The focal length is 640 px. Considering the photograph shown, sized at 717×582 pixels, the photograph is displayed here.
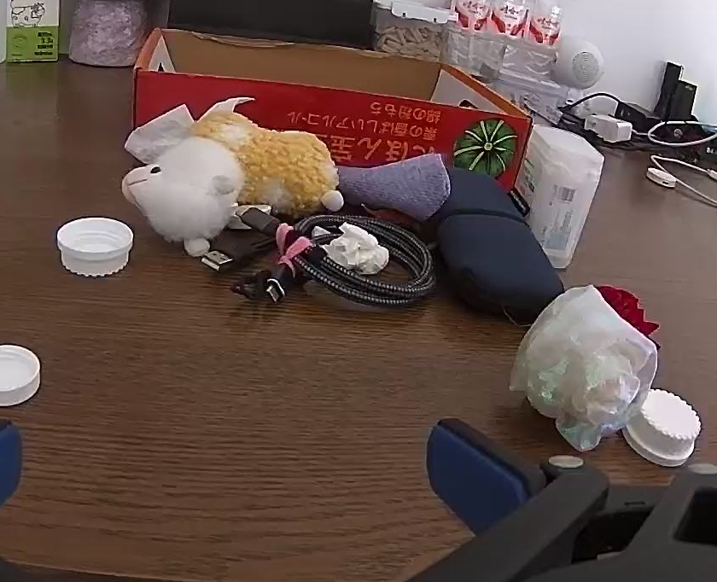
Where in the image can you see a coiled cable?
[401, 277]

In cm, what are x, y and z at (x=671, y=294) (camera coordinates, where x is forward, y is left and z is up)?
(44.2, -23.9, -0.5)

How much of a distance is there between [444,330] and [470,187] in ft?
0.403

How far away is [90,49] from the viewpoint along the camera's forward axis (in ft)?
2.357

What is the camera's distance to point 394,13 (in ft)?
2.481

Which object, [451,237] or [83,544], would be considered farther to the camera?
[451,237]

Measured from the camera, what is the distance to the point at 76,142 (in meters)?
0.478

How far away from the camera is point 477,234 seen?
37.4cm

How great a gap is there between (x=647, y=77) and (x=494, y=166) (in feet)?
2.134

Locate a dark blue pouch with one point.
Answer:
(496,252)

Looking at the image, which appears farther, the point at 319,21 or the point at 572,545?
the point at 319,21

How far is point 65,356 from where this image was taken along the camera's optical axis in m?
0.254

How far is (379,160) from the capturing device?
0.505 meters

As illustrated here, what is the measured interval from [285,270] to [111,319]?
9.4 centimetres

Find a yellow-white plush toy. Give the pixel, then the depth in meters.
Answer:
(221,173), 0.349 meters

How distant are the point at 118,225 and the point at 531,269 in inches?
9.25

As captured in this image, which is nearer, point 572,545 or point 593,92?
point 572,545

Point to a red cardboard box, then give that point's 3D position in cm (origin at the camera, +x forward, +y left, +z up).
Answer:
(316, 115), at (47.2, 3.0, 13.3)

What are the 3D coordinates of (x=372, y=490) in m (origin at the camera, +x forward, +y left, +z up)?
(0.230, -0.007, -0.074)

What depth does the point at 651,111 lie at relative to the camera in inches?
39.93

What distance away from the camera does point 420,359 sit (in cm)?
30.8

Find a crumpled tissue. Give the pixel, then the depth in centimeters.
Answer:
(359, 247), 36.2 centimeters
